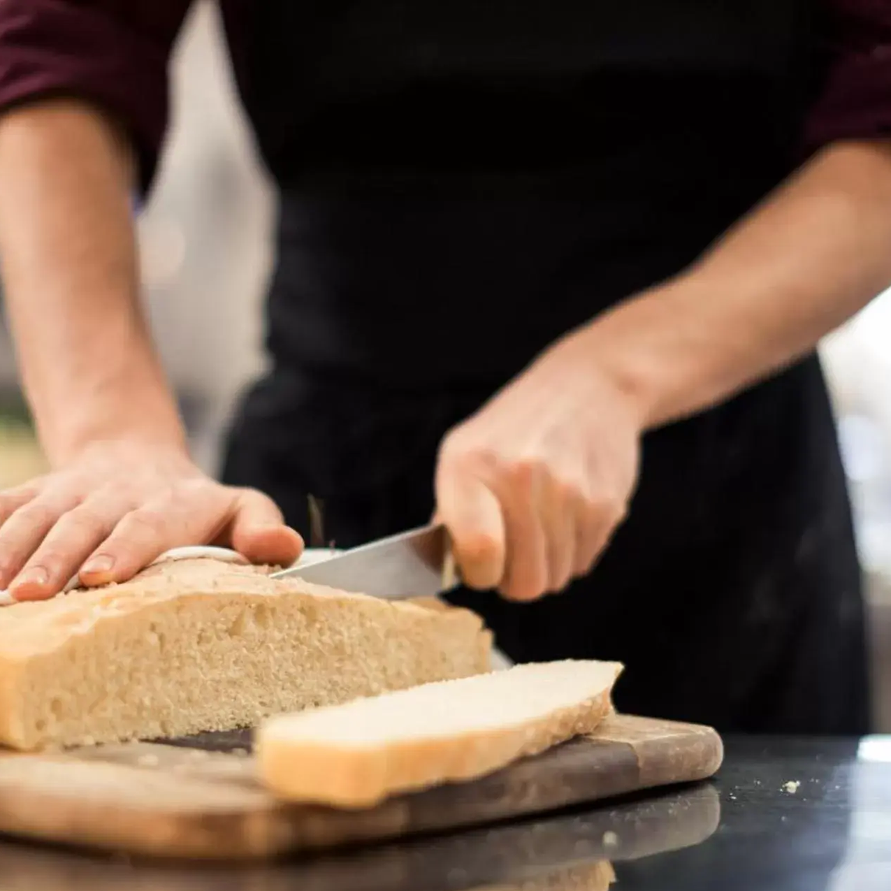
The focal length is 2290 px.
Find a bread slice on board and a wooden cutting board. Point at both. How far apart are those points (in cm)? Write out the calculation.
Bread slice on board: pixel (430, 732), depth ~ 87.8 cm
Wooden cutting board: pixel (192, 790), depth ~ 87.7 cm
Offset across the image ~ 9.4 cm
Depth offset = 87.8 - 87.7 = 0.1 cm
Straight-line distance = sqrt(offset across the image**2 + depth offset**2) = sqrt(9.4**2 + 0.1**2) = 9.4 cm
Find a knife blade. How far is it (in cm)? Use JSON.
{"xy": [386, 567], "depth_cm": 113.4}
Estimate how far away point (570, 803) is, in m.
0.941
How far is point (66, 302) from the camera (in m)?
1.312
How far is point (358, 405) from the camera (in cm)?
146.4
